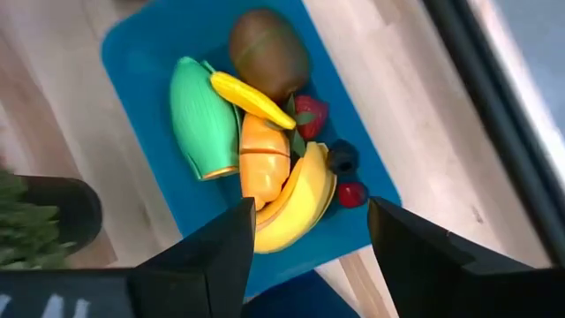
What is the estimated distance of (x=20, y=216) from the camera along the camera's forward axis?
13.5cm

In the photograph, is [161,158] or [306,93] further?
[306,93]

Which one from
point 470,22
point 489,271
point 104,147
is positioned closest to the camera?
point 489,271

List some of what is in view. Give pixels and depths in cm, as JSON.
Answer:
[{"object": "teal-blue rectangular plastic tupperware tub", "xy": [141, 53], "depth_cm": 19.9}, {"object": "red strawberry", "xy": [311, 115], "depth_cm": 19.8}, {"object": "curved yellow banana", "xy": [296, 208], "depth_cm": 20.1}]

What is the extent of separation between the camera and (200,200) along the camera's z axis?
0.205 m

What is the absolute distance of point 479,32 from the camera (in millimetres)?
199

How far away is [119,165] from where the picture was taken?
25.0cm

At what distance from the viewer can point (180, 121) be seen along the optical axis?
0.198 m

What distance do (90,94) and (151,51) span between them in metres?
0.096

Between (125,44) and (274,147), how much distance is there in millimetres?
118

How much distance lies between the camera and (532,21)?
0.674 ft

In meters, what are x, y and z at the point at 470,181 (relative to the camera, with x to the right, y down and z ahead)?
(0.139, 0.017, 0.216)

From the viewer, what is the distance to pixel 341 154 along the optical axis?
193mm

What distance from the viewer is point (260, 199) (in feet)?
0.655

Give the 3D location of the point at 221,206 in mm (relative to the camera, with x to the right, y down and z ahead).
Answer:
(-53, 37, 227)

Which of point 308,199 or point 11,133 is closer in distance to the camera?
point 308,199

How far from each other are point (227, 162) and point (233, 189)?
4.3cm
